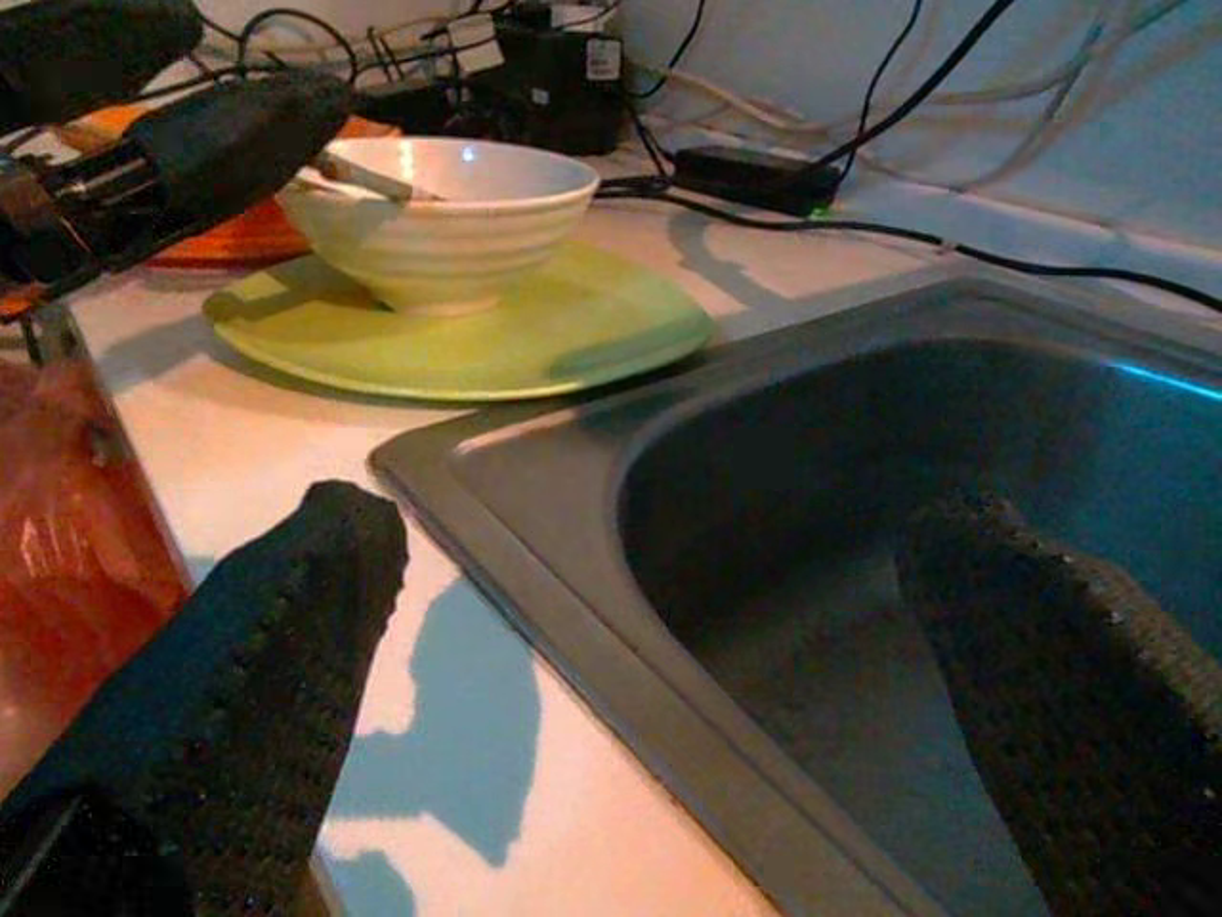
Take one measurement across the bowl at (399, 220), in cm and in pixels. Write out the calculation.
Real span: about 11.9 cm
Endpoints: (284, 209), (565, 238)
Apparent span = sqrt((565 - 284)^2 + (238 - 209)^2) = 282 px
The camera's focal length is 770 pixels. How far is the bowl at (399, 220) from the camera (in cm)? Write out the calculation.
Distance from the camera = focal length * real span / apparent span = 770 * 11.9 / 282 = 32.5 cm
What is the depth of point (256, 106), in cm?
19.7
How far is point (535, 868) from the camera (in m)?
0.151
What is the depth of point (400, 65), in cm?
80.8
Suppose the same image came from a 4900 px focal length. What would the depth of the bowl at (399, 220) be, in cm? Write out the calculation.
Distance from the camera = focal length * real span / apparent span = 4900 * 11.9 / 282 = 206.8 cm
